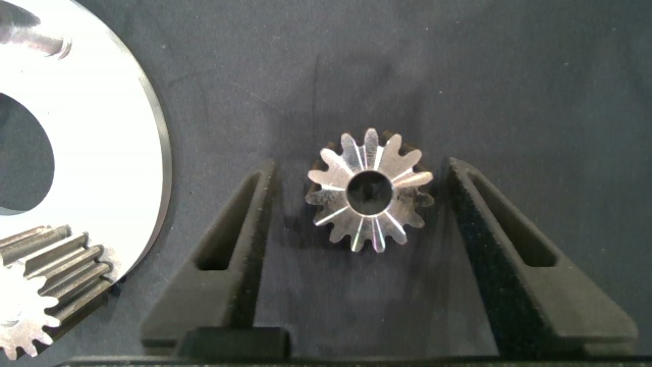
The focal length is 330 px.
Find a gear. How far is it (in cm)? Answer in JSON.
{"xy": [370, 197], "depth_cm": 12.2}
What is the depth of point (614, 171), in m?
0.126
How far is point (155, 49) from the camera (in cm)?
12.7
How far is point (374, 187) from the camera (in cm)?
12.0
